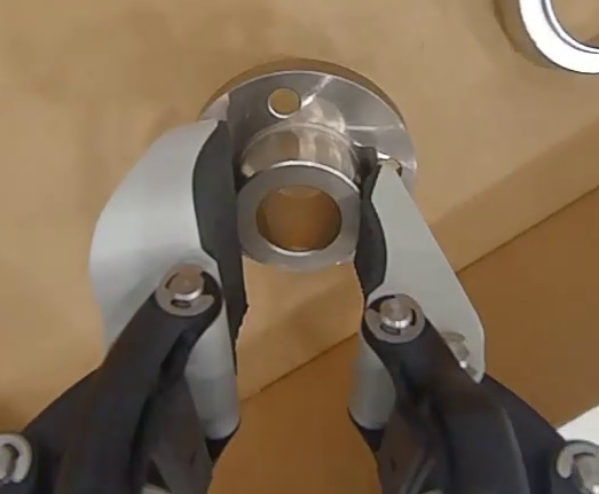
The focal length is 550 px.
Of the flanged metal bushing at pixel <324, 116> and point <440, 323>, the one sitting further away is the flanged metal bushing at pixel <324, 116>.
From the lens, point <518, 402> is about 4in away.
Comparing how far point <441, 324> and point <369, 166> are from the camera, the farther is point <369, 166>.
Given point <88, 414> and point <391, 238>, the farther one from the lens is point <391, 238>.
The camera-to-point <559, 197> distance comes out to 7in.
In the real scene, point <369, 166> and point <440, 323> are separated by 2in, point to point.
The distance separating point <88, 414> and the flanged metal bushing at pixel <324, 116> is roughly 3in.
